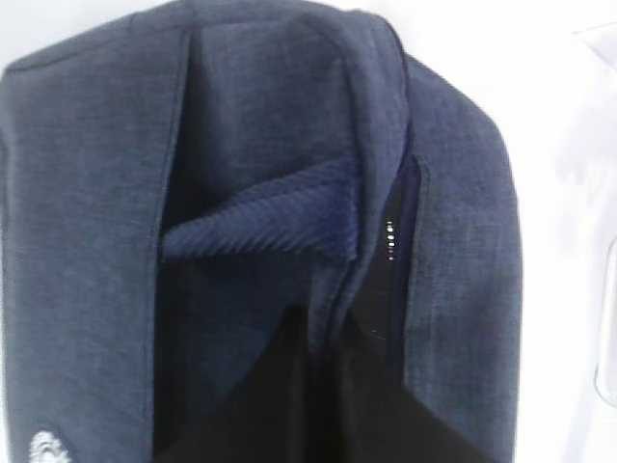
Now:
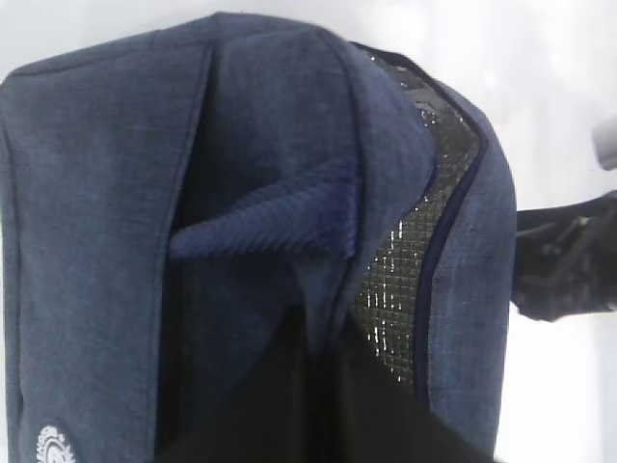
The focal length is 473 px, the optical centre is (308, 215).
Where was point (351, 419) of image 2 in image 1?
on the gripper
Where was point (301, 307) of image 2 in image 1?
on the gripper
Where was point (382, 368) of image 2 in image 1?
on the gripper
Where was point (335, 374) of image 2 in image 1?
on the gripper
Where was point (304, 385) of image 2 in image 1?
on the gripper
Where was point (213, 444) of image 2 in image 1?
on the gripper
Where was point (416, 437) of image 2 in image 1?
on the gripper
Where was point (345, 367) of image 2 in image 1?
on the gripper
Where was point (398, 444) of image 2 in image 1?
on the gripper
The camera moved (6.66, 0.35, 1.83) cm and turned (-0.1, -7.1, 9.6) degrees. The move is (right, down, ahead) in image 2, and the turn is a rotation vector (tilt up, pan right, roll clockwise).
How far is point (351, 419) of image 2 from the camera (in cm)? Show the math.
Same point in image 1: it moves with the camera, so can't triangulate
Depth by eye ≈ 7.2 cm
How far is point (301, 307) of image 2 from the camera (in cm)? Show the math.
Same point in image 1: it moves with the camera, so can't triangulate
Depth by eye ≈ 11.4 cm
